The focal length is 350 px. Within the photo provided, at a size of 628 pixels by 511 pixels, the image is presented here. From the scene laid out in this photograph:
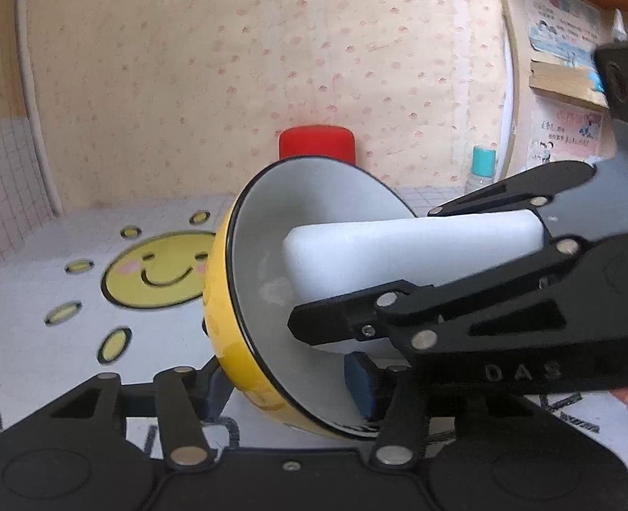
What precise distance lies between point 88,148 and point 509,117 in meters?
0.523

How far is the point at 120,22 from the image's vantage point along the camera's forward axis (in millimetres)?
277

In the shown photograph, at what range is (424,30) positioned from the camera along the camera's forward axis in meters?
0.313

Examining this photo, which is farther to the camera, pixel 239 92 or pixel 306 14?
pixel 239 92

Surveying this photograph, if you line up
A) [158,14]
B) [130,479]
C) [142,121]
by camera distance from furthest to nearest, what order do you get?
[142,121]
[158,14]
[130,479]

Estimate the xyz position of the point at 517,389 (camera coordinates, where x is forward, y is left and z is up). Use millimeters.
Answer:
(73, -52, -33)

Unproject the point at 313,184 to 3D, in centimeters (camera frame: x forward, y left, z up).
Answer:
(14.9, 0.0, 3.1)

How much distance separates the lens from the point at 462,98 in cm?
35.4

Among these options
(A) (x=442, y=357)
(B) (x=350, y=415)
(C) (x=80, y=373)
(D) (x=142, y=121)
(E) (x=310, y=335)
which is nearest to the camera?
(A) (x=442, y=357)

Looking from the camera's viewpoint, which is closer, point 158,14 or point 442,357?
point 442,357

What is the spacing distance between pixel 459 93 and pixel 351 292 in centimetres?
34.0

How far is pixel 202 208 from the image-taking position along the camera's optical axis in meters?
0.368

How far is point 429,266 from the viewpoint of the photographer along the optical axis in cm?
12.0

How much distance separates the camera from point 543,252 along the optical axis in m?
0.089

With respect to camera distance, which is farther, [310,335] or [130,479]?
[310,335]

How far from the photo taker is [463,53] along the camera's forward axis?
324mm

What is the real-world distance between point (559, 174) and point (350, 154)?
0.768ft

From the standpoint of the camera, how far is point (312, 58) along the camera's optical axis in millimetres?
330

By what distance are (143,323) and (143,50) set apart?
29.7cm

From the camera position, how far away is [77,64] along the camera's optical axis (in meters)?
0.294

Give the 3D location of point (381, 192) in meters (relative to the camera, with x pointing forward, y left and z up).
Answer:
(0.162, -0.032, 0.030)

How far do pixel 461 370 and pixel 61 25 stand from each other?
1.592ft

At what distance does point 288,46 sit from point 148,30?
0.156 meters
